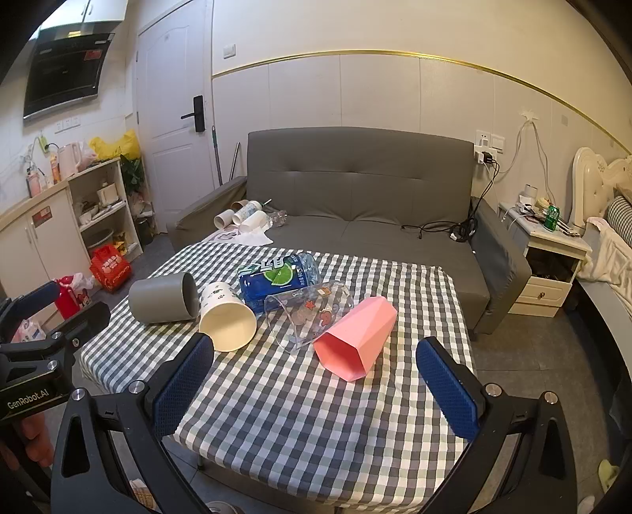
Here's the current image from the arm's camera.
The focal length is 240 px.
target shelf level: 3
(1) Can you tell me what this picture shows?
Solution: A robot's grippers reach toward a cloth-covered table with several containers lying on their sides, in a room with a sofa behind it.
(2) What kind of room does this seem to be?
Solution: It looks like a small home living space with a bed off to one side.
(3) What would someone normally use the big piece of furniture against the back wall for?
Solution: Sitting and relaxing
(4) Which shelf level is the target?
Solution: Level 3
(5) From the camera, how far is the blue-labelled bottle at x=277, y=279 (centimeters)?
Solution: 32.2
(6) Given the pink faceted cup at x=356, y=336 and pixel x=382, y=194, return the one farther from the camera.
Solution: pixel x=382, y=194
